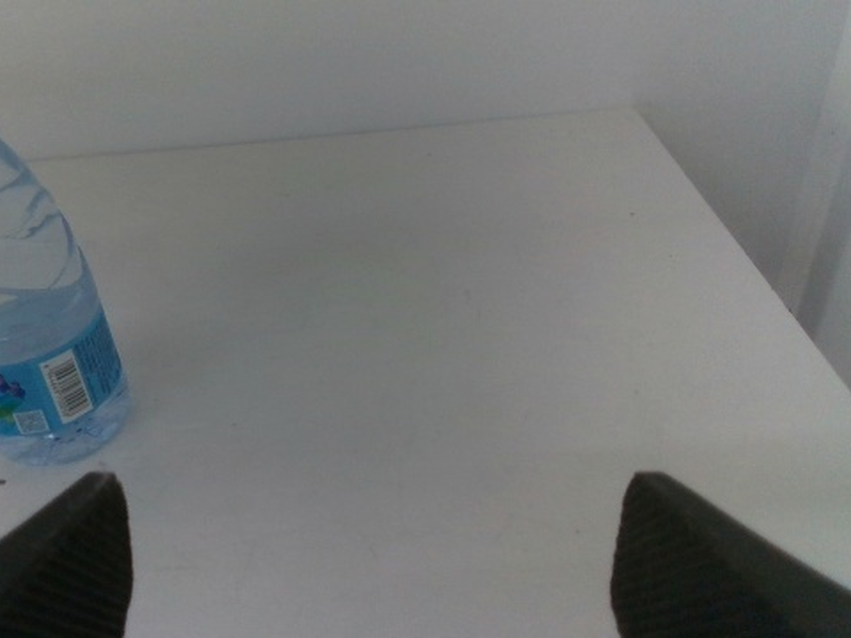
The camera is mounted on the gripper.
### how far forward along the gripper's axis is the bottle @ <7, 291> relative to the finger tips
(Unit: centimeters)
18.9

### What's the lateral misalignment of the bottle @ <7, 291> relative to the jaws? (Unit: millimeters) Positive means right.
-129

